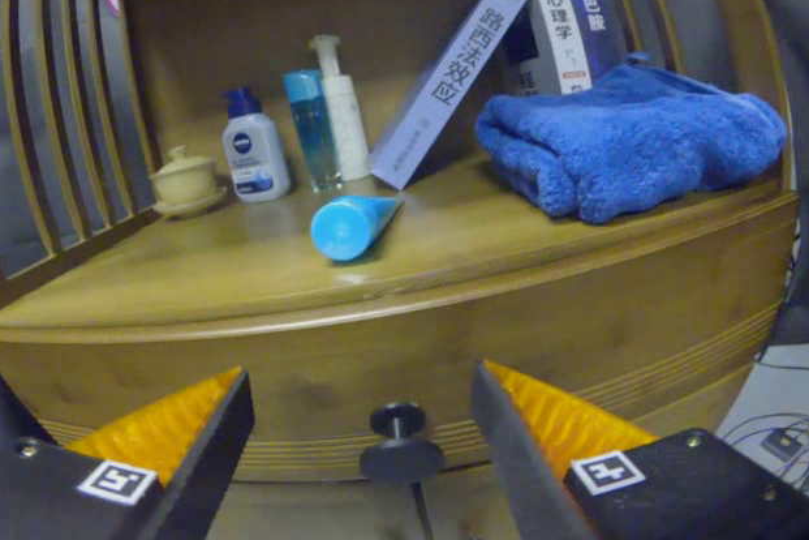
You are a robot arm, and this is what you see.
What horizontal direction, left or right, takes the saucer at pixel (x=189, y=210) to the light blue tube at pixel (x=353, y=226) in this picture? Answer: Right.
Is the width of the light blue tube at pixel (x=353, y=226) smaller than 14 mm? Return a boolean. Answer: False
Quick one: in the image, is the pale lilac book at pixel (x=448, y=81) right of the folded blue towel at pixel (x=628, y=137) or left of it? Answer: Left.
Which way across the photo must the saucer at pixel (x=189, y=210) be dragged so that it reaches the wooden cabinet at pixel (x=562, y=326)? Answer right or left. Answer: Right.
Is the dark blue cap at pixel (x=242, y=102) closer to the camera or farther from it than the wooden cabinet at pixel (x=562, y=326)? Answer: Farther.
